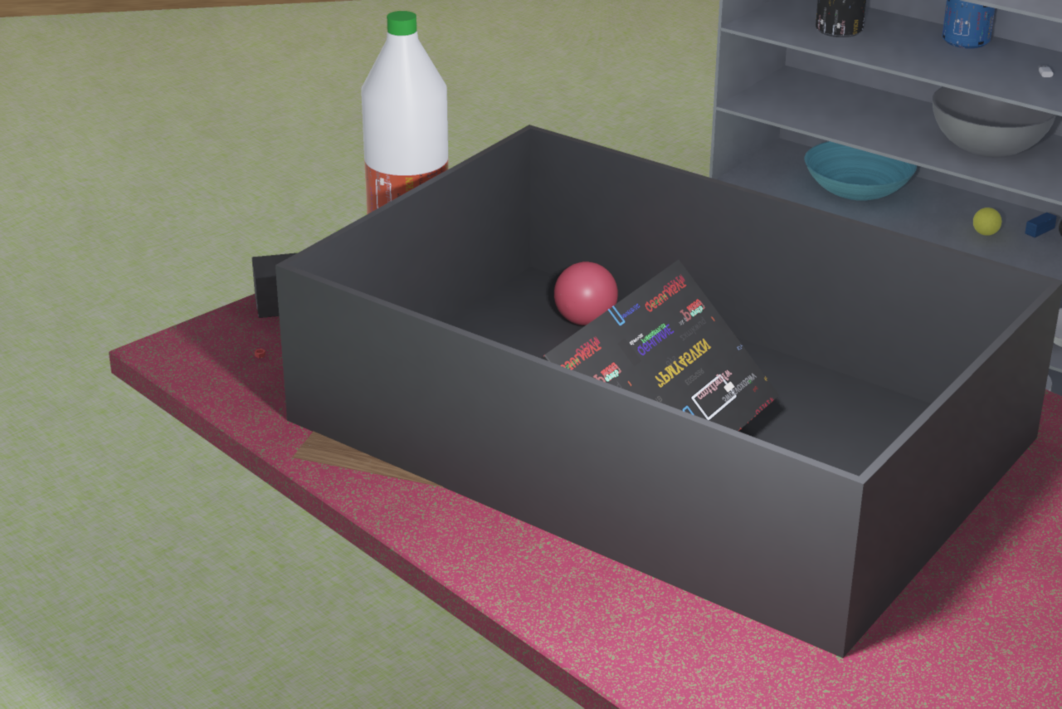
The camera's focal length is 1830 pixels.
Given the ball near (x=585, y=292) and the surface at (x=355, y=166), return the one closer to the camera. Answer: The ball near (x=585, y=292).
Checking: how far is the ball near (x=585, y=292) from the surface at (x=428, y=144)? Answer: 0.7ft.
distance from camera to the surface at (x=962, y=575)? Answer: 5.1ft.
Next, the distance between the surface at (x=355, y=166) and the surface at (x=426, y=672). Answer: 5.1ft.
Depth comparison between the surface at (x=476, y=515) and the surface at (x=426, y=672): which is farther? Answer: The surface at (x=426, y=672).
